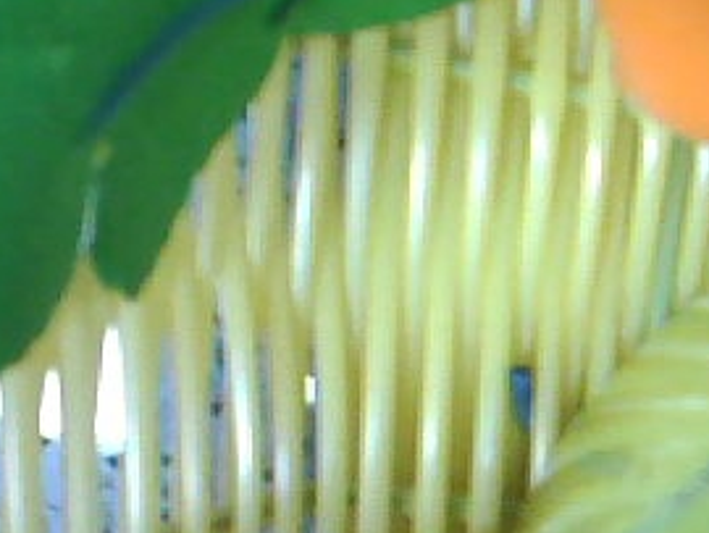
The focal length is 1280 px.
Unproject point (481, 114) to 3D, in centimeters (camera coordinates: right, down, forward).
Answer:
(1.1, -1.4, 11.5)

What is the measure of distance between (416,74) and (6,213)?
0.124 feet

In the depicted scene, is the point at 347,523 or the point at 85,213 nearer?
the point at 85,213

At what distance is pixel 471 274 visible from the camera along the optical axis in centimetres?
11.7

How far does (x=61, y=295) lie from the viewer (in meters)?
0.104

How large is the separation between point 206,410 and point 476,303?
0.026m

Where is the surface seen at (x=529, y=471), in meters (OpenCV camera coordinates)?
(0.016, 0.019, 0.119)

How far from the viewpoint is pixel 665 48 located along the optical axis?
9.7cm

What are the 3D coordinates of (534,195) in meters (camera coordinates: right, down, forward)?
(0.016, -0.006, 0.115)

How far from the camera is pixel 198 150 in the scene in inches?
4.18

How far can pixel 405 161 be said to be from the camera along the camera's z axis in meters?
0.116

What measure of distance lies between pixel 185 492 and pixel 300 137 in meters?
0.033

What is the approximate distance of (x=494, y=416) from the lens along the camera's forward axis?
0.389 feet

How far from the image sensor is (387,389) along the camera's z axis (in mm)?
119

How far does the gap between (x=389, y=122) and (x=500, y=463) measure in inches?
1.30

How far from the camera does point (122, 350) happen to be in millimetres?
112

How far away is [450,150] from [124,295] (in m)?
0.031

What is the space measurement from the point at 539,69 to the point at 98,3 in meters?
0.040

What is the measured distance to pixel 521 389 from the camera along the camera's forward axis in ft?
0.387
